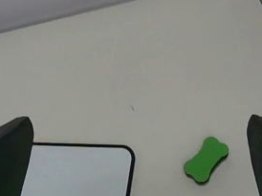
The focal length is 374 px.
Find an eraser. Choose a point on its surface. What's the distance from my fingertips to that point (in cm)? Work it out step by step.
Where the fingertips would meet: pixel (138, 123), depth ≈ 14.9 cm
Eraser: pixel (205, 160), depth ≈ 56.2 cm
Forward = object depth − fingertip depth = 56.2 − 14.9 = 41.3 cm
Right of the fingertips ≈ 9.8 cm
Down from the fingertips ≈ 10.4 cm
Distance = √(forward² + right² + down²) = √(41.3² + 9.8² + 10.4²) = 43.7 cm
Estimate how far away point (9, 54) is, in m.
0.82
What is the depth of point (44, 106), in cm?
70.4
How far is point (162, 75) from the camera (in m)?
0.70
